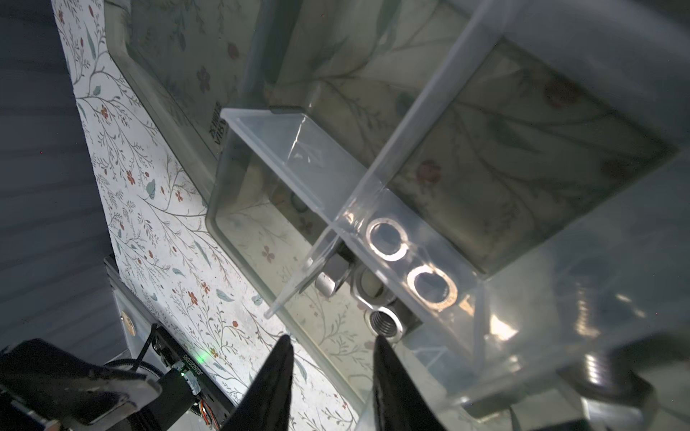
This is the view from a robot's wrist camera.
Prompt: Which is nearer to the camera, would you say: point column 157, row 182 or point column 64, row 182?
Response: point column 157, row 182

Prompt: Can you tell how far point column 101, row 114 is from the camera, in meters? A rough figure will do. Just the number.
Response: 0.30

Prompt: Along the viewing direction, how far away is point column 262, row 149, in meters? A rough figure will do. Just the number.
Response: 0.09

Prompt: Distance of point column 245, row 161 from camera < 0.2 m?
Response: Yes

